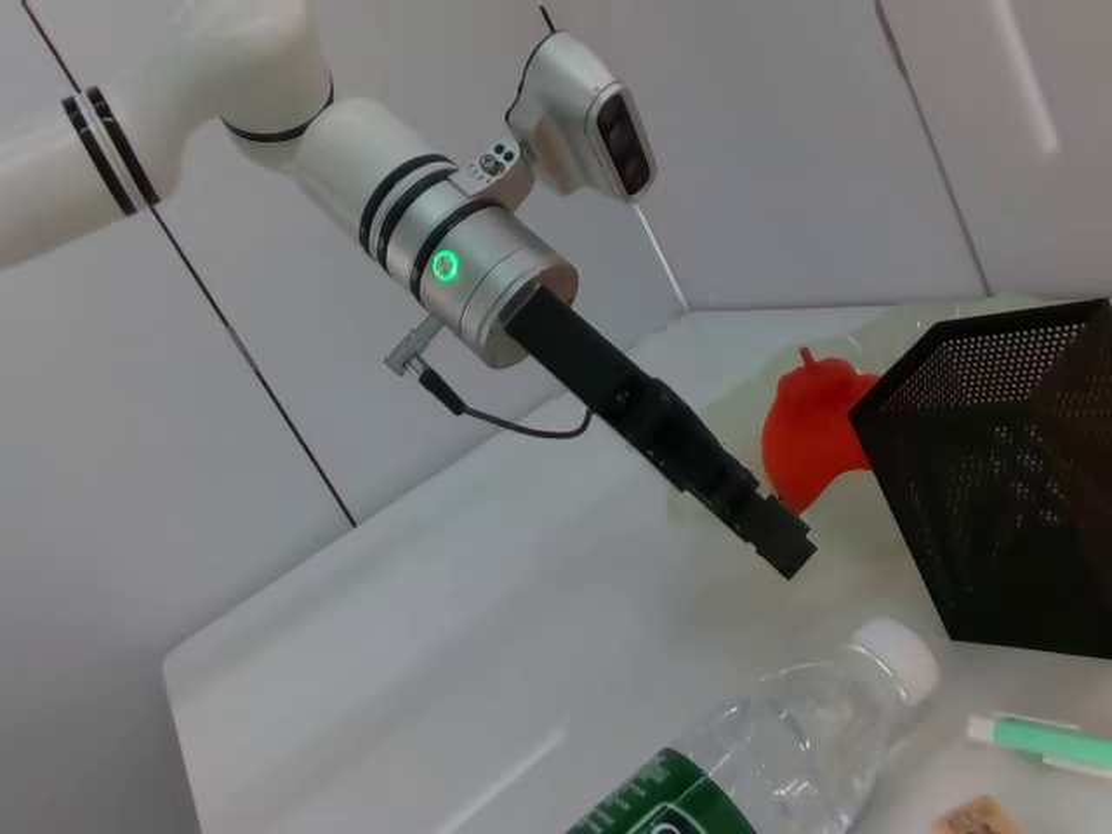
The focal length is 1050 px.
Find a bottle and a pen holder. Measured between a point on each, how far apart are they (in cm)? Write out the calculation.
Bottle: pixel (786, 760), depth ≈ 36.0 cm
Pen holder: pixel (986, 430), depth ≈ 37.1 cm
Offset in the image plane ≈ 13.3 cm
Depth offset = 37.1 − 36.0 = 1.1 cm
Total distance = √(offset in the image plane² + depth offset²) = √(13.3² + 1.1²) = 13.3 cm
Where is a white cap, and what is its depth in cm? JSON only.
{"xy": [890, 642], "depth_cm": 38.9}
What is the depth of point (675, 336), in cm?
104.3
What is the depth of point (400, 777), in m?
0.55
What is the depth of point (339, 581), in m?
0.87
